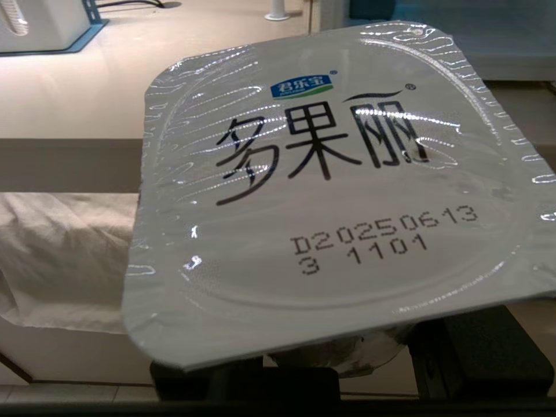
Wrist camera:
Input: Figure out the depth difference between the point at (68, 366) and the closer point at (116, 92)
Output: That's about 47.0 cm.
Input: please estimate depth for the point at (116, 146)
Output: The depth is 50.6 cm.
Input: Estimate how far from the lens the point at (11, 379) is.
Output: Somewhere near 111.7 cm.
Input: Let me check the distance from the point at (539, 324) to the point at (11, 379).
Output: Looks like 140.0 cm.
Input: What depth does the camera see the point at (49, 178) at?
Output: The depth is 55.6 cm.
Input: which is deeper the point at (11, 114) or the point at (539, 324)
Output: the point at (539, 324)
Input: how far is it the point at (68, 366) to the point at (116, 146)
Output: Best guess: 84.6 cm.
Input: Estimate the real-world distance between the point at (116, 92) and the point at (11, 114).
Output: Just about 14.6 cm.
